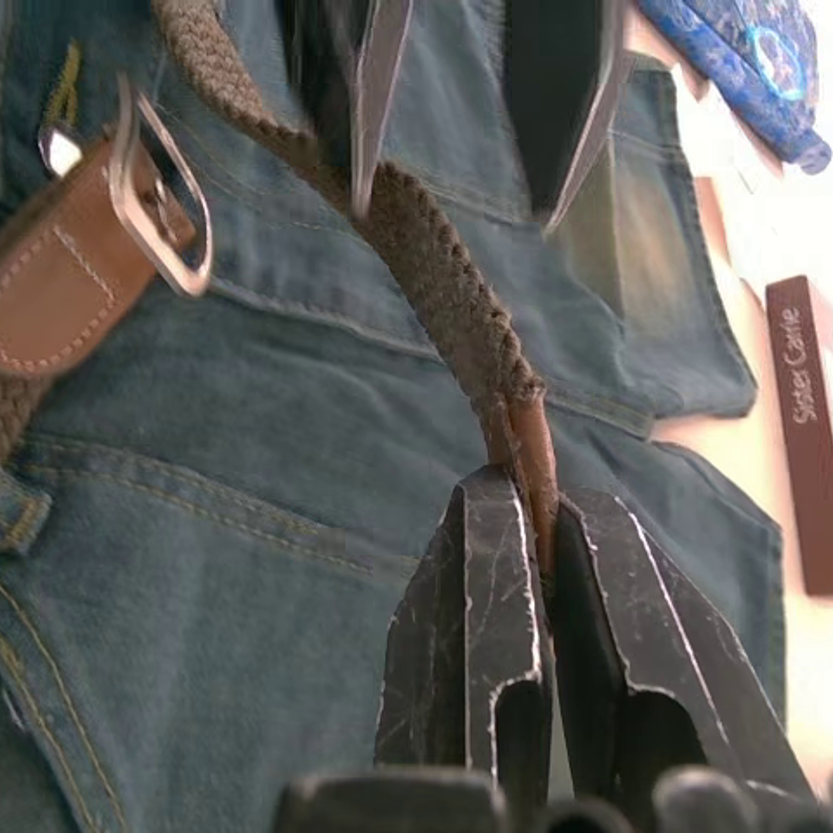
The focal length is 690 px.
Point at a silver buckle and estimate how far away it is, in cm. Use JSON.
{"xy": [155, 242], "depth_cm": 14.8}
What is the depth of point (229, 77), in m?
0.144
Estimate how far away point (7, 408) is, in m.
0.136
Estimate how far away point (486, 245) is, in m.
0.299
